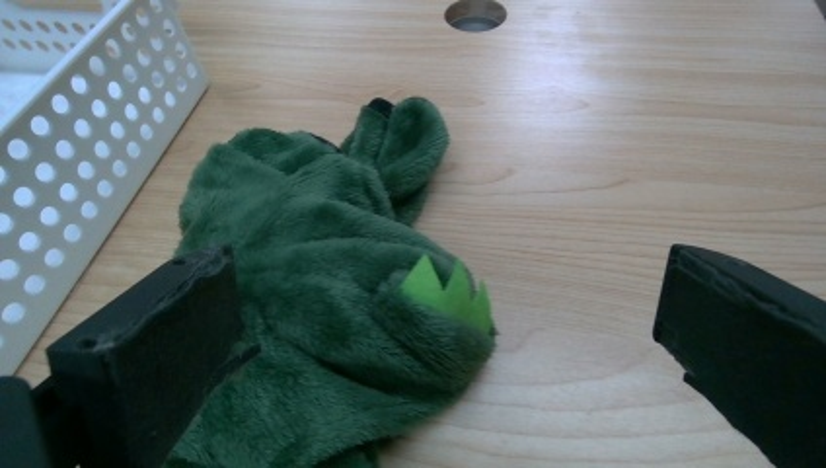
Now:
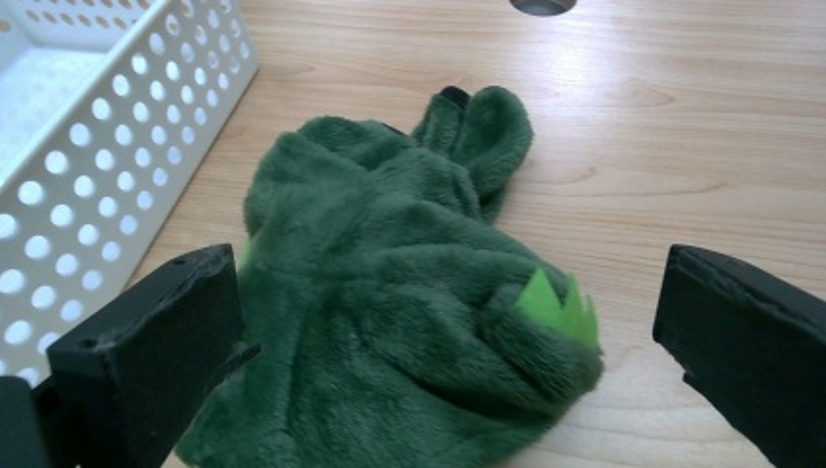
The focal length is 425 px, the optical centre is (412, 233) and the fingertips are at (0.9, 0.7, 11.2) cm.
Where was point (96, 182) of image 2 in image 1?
[36, 193]
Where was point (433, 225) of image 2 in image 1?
[339, 221]
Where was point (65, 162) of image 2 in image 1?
[4, 175]
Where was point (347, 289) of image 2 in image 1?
[258, 280]
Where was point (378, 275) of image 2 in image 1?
[286, 267]
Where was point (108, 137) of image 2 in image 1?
[48, 151]
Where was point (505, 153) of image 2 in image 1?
[421, 156]
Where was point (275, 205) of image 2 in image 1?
[201, 209]
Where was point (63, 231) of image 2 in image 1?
[3, 238]
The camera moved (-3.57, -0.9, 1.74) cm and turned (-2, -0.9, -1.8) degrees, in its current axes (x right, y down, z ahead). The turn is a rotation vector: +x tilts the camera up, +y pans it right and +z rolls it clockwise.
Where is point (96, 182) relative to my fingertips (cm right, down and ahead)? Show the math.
In image 1: (36, 193)
Lens distortion: small
Corrected for the turn = (36, 193) rotated by (2, 0.9, 1.8) degrees = (48, 167)
Disparity in x = 48 - 96 = -48 px
Pixels from centre = 48 - 412 = -364 px
Depth = (focal length * move right - pixels from centre * move ahead) / disparity = (425 * (-3.57) - (-364) * 1.74) / (-48) = (-1517.25 - (-633.36)) / (-48) = -883.89 / (-48) = 18.4 cm
Right of the camera ≈ -13.8 cm
Down from the camera ≈ -2.3 cm
Offset = (right, down, depth) - fingertips = (-13.8, -2.3, 18.4) - (0.9, 0.7, 11.2) = (-14.7, -3.0, 7.2) cm
Between the fingers? no
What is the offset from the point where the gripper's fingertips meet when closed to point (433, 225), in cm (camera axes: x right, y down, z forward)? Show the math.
In image 1: (339, 221)
Lens distortion: small
Corrected for the turn = (339, 221) rotated by (2, 0.9, 1.8) degrees = (346, 204)
Disparity in x = 346 - 433 = -87 px
Pixels from centre = 346 - 412 = -66 px
Depth = (focal length * move right - pixels from centre * move ahead) / disparity = (425 * (-3.57) - (-66) * 1.74) / (-87) = (-1517.25 - (-114.84)) / (-87) = -1402.41 / (-87) = 16.1 cm
Right of the camera = (x - centre x) * depth / focal length = (433 - 412) * 16.1 / 425 = 0.8 cm
Down from the camera = (y - centre y) * depth / focal length = (225 - 233) * 16.1 / 425 = -0.3 cm
Offset = (right, down, depth) - fingertips = (0.8, -0.3, 16.1) - (0.9, 0.7, 11.2) = (-0.1, -1.0, 4.9) cm
Between the fingers? no
